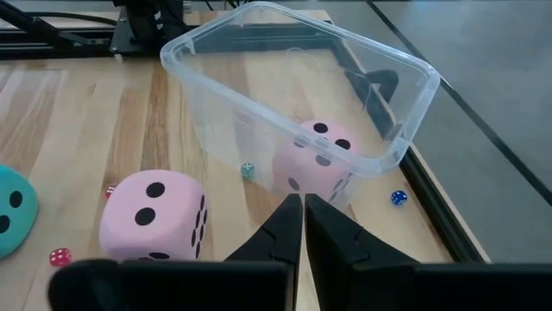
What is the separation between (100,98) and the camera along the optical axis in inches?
17.51

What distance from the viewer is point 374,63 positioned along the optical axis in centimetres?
33.3

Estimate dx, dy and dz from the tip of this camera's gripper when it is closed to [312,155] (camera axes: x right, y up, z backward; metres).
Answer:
(0.021, 0.020, -0.136)

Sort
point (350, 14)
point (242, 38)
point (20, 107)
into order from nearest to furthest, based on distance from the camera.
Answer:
point (242, 38) → point (20, 107) → point (350, 14)

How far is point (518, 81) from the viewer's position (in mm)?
2143

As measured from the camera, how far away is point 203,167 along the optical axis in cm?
37.8

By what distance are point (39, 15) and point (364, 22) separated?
253.6 centimetres

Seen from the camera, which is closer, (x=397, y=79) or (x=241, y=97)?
(x=241, y=97)

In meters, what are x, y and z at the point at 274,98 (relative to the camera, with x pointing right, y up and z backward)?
(-0.002, 0.100, -0.480)

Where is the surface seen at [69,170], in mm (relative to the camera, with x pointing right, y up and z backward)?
(-265, -18, -356)

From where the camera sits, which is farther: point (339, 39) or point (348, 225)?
point (339, 39)

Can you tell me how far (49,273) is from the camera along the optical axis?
0.918ft

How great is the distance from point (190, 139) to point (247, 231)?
166 mm

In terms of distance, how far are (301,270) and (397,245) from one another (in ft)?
0.396

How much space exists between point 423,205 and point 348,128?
6.17 inches

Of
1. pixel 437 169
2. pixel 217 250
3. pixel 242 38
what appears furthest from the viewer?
pixel 437 169

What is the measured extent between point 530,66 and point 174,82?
2.987m

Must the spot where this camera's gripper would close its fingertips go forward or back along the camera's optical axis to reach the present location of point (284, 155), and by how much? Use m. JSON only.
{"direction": "forward", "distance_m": 0.161}

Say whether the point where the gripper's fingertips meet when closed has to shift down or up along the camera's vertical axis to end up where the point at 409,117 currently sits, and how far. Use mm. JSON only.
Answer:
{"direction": "up", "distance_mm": 53}

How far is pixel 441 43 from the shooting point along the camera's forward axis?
7.944 feet

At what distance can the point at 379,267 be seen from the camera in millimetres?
55

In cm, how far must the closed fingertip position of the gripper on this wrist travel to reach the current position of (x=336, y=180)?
14.8

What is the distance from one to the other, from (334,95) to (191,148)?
26.3cm

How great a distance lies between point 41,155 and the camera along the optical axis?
1.201 feet

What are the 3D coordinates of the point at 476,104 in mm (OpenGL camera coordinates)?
(1388, 357, -1924)

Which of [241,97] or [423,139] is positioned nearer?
[241,97]

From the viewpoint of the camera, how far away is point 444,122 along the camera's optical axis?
1.782 metres
